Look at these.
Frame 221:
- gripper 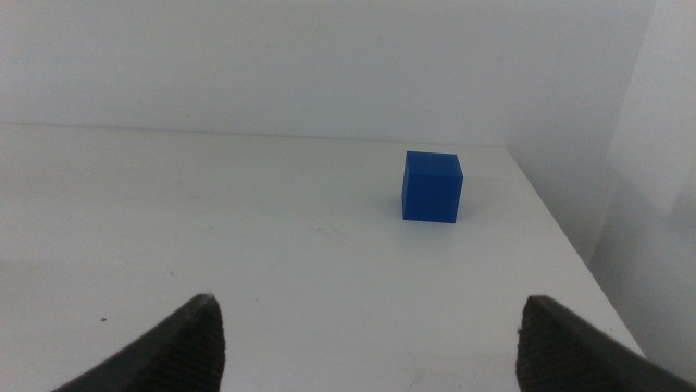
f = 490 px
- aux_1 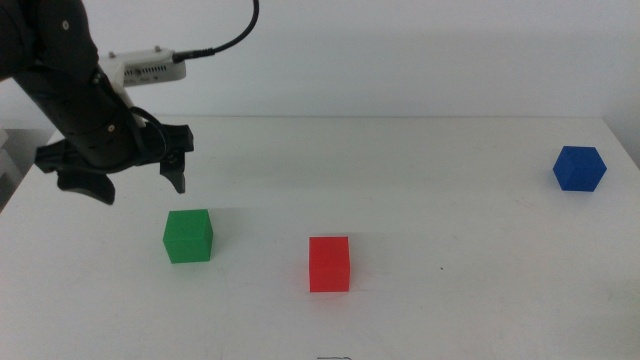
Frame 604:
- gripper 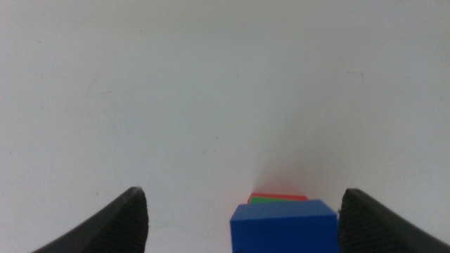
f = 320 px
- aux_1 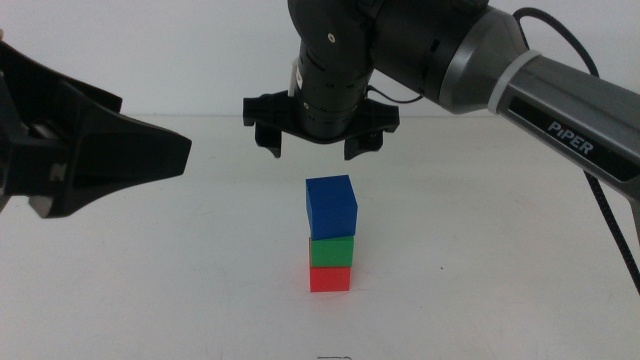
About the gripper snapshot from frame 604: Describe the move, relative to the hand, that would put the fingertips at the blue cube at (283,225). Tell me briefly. Shift 2.4 cm to the right, 3.1 cm down and 3.5 cm forward.
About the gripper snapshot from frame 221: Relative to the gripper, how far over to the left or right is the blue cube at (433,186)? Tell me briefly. Best guess: 7.2 cm to the right.
